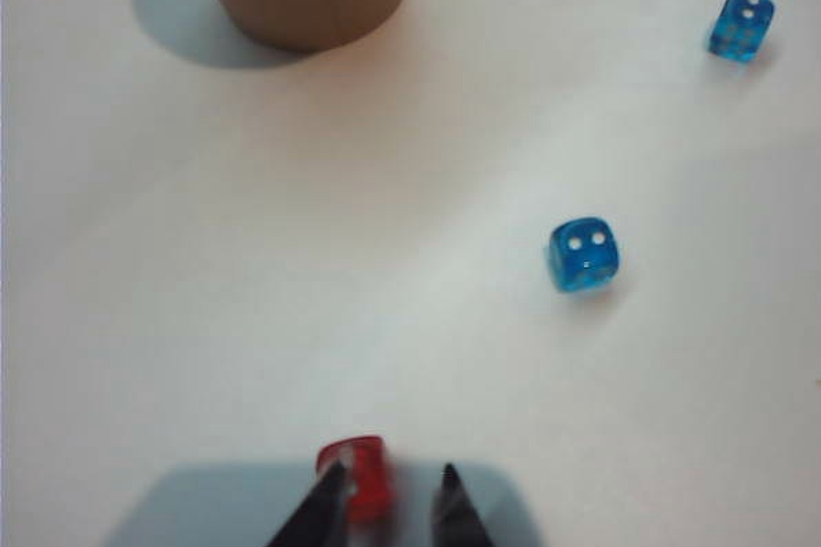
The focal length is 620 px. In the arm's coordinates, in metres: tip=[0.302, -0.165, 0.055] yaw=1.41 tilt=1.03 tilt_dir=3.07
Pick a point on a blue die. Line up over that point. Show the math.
Blue die: at (741, 24)
Spot straight below the gripper: (417, 508)
Offset right in the image ≈ 0.074 m
Offset up in the image ≈ 0.105 m
Image right, in the arm's axes = (cos(yaw), sin(yaw)) = (cos(1.41), sin(1.41)) = (0.160, 0.987)
Image up, in the arm's axes = (-sin(yaw), cos(yaw)) = (-0.987, 0.160)
Move = offset right × image right + offset up × image up = 0.074 × (0.160, 0.987) + 0.105 × (-0.987, 0.160) = (-0.092, 0.090) m
Goal = tip + move = (0.302, -0.165) + (-0.092, 0.090) = (0.210, -0.075) m
Length of the move = √((-0.092)² + 0.090²) = 0.129 m
Lined up before moving (within 0.02 m)? 0.129 ≥ 0.02, so no
